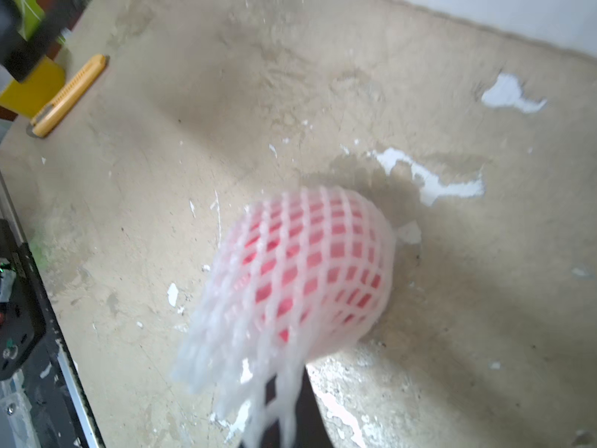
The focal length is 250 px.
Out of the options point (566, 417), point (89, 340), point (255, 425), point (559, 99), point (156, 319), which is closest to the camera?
point (255, 425)

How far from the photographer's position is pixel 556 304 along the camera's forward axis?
0.134m

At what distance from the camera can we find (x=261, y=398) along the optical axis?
7.0cm

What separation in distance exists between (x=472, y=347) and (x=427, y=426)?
0.151 ft

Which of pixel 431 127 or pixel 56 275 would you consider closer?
pixel 431 127

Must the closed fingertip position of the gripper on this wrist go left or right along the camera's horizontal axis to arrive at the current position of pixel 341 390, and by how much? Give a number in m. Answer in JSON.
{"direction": "right", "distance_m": 0.031}

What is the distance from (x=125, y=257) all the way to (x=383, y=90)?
267 millimetres

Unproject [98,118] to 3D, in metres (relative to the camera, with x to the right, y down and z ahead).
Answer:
(-0.253, -0.124, 0.302)

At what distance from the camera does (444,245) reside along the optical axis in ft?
0.507

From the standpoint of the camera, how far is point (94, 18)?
0.360 m

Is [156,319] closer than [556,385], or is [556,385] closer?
[556,385]

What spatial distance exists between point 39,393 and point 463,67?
454 mm

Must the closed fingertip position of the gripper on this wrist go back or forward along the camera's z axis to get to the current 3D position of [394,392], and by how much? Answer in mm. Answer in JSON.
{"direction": "forward", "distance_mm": 52}

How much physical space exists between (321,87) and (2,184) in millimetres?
493

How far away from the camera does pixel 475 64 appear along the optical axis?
170mm

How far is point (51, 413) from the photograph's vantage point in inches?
8.95

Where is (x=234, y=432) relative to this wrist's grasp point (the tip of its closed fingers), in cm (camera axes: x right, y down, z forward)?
(-3.9, 8.4, 7.6)

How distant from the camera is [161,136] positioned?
256mm

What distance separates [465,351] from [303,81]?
207mm

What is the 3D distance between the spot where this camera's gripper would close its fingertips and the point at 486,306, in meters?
0.117

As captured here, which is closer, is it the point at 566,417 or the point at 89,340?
the point at 566,417

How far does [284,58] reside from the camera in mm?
223

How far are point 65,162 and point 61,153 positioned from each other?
2.0cm

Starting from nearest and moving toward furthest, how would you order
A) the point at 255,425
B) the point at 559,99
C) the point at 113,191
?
the point at 255,425 < the point at 559,99 < the point at 113,191

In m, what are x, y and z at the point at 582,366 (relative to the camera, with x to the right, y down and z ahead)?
(0.133, 0.062, 0.127)

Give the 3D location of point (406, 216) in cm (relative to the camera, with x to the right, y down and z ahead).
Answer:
(6.8, -0.4, 16.5)

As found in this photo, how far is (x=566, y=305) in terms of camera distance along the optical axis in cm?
13.3
